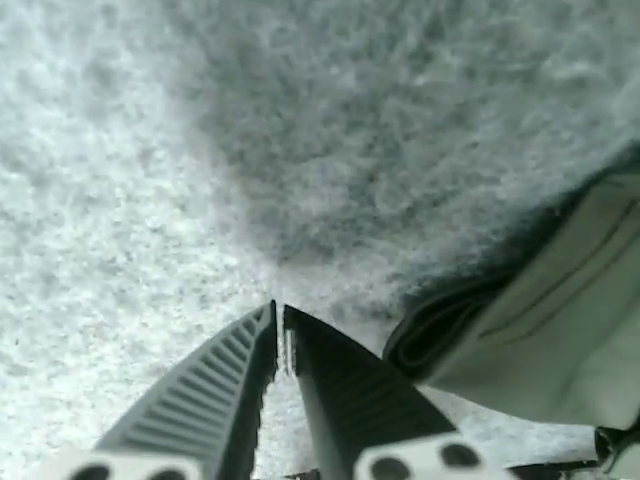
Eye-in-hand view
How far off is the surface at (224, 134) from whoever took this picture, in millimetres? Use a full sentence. Along the camera's viewing axis, the surface at (224, 134) is 106 mm out.
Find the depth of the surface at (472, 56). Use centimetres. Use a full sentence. In this image, the depth of the surface at (472, 56) is roughly 10.0 cm.
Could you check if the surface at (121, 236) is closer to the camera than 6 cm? No.
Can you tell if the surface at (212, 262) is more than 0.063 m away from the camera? Yes.
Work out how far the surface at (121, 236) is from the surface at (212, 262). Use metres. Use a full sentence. The distance from the surface at (121, 236) to the surface at (212, 262) is 0.026 m.
